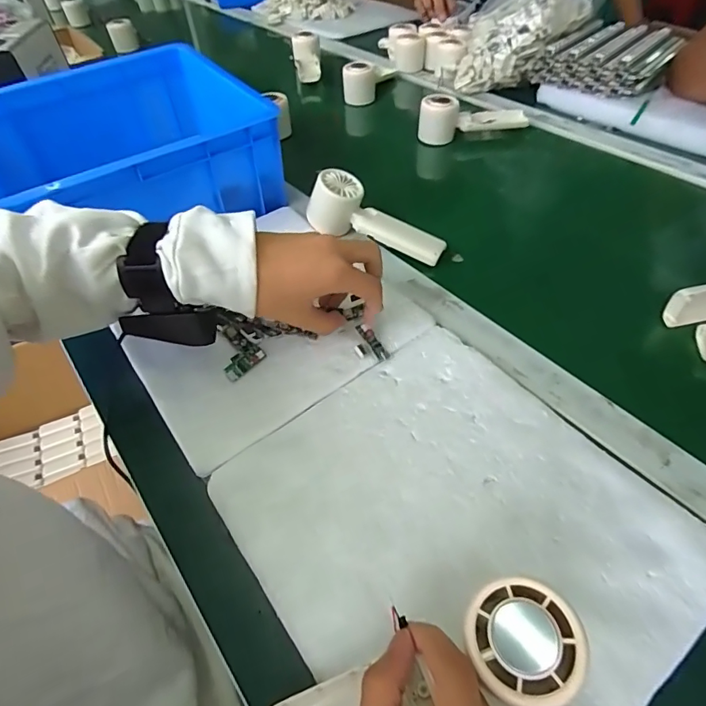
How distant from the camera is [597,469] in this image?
0.323 metres

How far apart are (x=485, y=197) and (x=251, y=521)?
2.784ft

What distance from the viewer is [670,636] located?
0.255m

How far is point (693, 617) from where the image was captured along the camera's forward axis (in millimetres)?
261

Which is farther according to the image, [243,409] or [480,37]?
[480,37]

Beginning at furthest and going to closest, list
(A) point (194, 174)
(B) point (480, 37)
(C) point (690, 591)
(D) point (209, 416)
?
(B) point (480, 37), (A) point (194, 174), (D) point (209, 416), (C) point (690, 591)

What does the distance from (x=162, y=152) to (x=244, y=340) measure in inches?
8.09

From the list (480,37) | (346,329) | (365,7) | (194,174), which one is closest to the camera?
(346,329)

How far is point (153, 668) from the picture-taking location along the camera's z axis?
28.4 centimetres

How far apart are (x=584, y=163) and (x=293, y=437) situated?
2.421 ft

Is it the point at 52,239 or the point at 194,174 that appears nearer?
the point at 52,239

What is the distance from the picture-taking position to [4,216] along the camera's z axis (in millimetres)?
309

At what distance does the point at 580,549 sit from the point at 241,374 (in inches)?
11.18

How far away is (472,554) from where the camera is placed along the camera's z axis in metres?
0.288

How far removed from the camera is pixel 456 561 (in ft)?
0.937

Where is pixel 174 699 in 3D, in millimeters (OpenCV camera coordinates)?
(-119, 231, 294)

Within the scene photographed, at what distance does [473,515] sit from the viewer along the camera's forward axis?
0.305 m

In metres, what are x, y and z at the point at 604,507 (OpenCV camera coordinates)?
(0.172, 0.106, 0.306)

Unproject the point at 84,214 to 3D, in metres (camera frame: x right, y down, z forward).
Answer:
(-0.184, -0.095, 0.305)

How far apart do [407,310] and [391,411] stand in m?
0.117

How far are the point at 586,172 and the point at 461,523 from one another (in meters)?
0.729

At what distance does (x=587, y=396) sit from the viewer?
36.9 centimetres

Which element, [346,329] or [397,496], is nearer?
[397,496]
